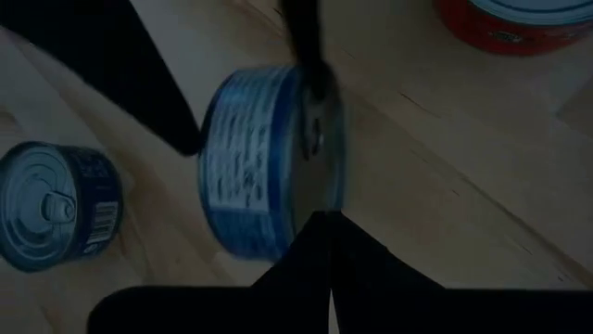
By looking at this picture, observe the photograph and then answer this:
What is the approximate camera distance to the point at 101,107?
226 mm

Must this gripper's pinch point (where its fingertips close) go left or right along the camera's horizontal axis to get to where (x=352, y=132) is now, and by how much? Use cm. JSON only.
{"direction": "right", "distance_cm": 2.0}

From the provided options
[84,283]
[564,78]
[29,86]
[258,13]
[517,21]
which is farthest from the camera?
[29,86]

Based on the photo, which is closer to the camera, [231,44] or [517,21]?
[517,21]

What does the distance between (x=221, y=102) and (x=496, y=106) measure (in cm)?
13.3

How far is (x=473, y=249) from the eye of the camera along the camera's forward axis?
5.84 inches

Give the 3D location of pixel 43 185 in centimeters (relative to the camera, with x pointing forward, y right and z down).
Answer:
(19.6, -16.8, 1.1)

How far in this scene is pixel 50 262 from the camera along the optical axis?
0.19 meters

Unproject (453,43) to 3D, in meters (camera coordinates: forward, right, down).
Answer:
(0.154, 0.081, -0.065)

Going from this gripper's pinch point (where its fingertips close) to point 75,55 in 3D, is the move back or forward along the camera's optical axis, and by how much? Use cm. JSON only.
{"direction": "back", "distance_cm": 2.7}

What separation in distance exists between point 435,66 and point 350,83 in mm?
45

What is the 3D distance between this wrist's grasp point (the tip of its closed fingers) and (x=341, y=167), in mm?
55

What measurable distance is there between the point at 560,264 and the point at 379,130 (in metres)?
0.10

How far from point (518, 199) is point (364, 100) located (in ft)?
0.30

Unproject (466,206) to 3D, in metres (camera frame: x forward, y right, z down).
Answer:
(0.150, 0.085, 0.019)

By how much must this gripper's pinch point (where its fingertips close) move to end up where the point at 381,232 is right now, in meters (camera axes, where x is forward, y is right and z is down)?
(0.053, 0.035, 0.016)

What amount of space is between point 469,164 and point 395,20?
8.7 cm

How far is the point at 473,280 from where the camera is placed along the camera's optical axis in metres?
0.15

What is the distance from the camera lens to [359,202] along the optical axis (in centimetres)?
16.6

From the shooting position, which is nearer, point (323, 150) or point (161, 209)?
point (323, 150)

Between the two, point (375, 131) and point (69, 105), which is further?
point (69, 105)

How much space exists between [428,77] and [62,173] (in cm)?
22.9

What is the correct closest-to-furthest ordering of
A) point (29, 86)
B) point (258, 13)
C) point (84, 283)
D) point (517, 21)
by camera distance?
1. point (517, 21)
2. point (258, 13)
3. point (84, 283)
4. point (29, 86)

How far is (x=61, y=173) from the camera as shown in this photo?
19.1 centimetres

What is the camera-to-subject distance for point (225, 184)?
96 millimetres

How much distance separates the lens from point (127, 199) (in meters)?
0.21

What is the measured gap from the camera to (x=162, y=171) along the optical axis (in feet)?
0.68
